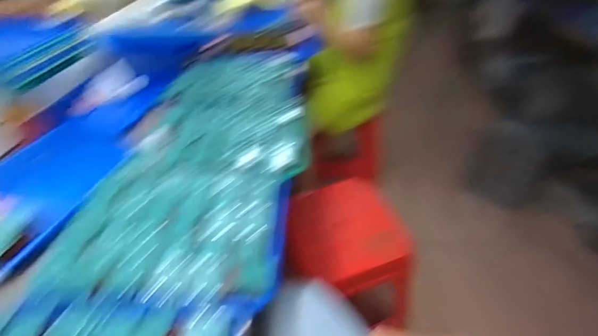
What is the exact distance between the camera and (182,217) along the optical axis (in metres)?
0.477

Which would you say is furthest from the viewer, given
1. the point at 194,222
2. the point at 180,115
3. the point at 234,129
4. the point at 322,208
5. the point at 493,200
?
the point at 493,200

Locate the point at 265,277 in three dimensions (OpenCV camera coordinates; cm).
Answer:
(-4.4, 14.2, 40.2)

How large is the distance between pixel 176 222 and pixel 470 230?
1621 millimetres

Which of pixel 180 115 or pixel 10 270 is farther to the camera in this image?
pixel 180 115

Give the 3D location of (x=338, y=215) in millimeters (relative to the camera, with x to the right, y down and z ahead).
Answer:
(134, 159, 1045)

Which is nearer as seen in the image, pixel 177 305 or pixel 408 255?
pixel 177 305

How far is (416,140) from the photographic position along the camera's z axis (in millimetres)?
1742

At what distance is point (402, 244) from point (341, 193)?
260 millimetres

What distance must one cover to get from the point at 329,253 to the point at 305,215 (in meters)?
0.159

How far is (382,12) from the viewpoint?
3.331 ft

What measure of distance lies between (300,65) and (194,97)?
306 mm

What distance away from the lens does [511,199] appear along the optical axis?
1.326m

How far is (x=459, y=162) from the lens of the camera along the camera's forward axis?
5.026ft

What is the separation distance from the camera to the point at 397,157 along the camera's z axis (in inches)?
75.79

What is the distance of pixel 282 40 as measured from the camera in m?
1.168

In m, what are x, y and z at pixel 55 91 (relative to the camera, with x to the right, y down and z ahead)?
(-0.615, -0.194, 0.781)

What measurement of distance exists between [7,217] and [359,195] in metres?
0.836

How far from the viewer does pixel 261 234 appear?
44.2 centimetres

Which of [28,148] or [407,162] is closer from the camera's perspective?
[28,148]

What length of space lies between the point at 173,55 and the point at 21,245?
70.3cm

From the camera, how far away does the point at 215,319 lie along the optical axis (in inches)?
13.94

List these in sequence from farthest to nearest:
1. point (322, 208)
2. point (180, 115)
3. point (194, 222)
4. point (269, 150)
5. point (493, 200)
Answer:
point (493, 200) → point (322, 208) → point (180, 115) → point (269, 150) → point (194, 222)
